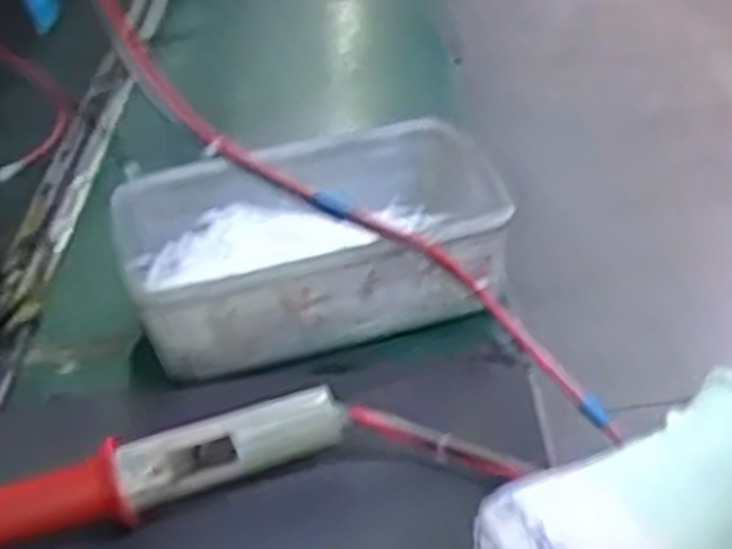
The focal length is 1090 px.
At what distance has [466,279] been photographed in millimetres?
614

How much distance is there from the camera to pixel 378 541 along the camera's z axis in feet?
1.612

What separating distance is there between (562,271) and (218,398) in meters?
1.540

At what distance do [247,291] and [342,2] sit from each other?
69.4cm

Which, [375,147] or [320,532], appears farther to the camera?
[375,147]

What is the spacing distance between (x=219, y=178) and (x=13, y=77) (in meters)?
0.479

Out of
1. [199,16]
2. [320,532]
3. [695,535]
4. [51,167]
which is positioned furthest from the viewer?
[199,16]

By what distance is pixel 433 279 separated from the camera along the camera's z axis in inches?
23.96

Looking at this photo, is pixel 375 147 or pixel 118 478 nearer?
pixel 118 478

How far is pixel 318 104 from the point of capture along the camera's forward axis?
142.5cm

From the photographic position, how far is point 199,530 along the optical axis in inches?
20.10

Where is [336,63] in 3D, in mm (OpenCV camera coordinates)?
(-37, -265, 1394)

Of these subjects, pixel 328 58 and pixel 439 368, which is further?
pixel 328 58

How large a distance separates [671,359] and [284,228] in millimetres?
1526

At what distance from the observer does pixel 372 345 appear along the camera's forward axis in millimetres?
622

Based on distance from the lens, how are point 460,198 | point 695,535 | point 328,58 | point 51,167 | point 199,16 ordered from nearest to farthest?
1. point 695,535
2. point 460,198
3. point 51,167
4. point 199,16
5. point 328,58

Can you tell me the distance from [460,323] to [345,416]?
0.138 m

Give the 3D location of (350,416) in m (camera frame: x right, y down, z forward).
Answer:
(-0.008, 0.068, 0.523)

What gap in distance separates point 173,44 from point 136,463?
0.736 m

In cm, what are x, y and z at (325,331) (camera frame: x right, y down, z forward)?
(-2.3, 3.2, 61.6)

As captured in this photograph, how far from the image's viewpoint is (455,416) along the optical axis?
59.4 cm

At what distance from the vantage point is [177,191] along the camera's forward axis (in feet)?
2.338

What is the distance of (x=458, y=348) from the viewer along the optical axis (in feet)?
2.048
